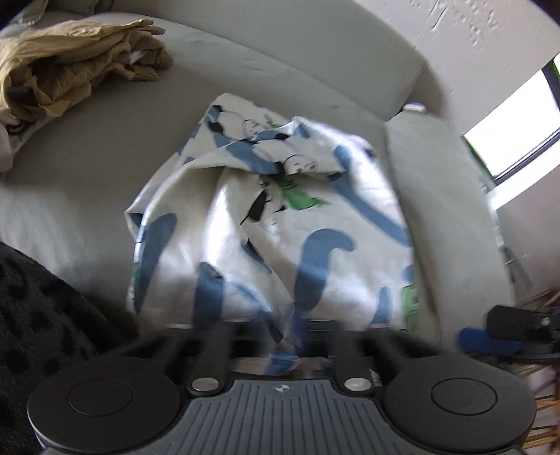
What is the depth value of point [403, 95]?
[A] 253.5 cm [B] 118.9 cm [C] 26.2 cm [D] 55.8 cm
Answer: D
depth of point [197, 433]
[A] 4.1 cm [B] 7.1 cm
Answer: A
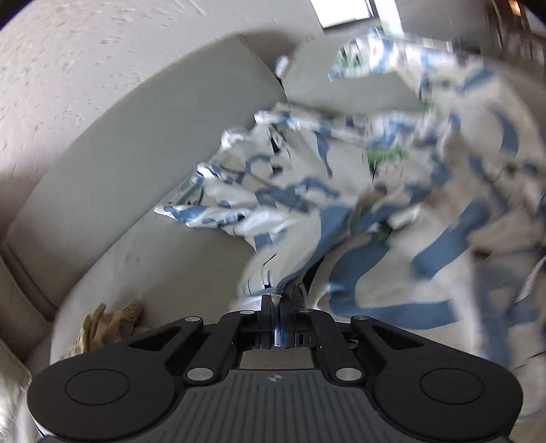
What is the depth value of point [165, 69]?
[A] 25.0 cm [B] 47.4 cm
Answer: B
depth of point [358, 281]
[A] 4.3 cm [B] 9.0 cm [C] 2.0 cm [D] 18.8 cm
Answer: D
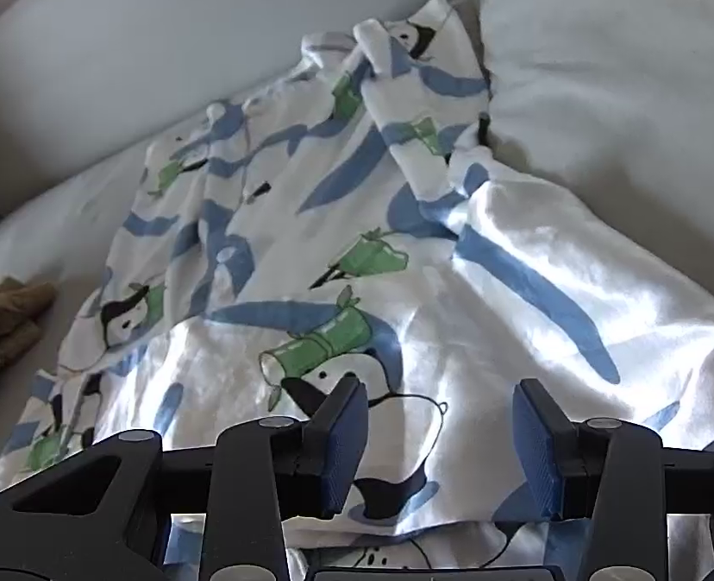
What is the depth value of point [491, 354]?
[A] 49.4 cm [B] 16.7 cm [C] 28.7 cm
Answer: C
depth of point [233, 263]
[A] 44.3 cm [B] 27.7 cm [C] 71.0 cm
Answer: A
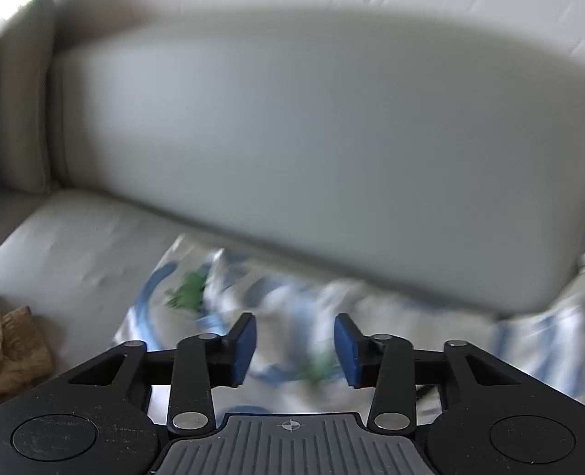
What is the depth value of point [405, 184]?
[A] 9.8 cm [B] 28.1 cm [C] 16.6 cm
Answer: B
depth of point [243, 99]
[A] 33.0 cm [B] 18.8 cm
Answer: A
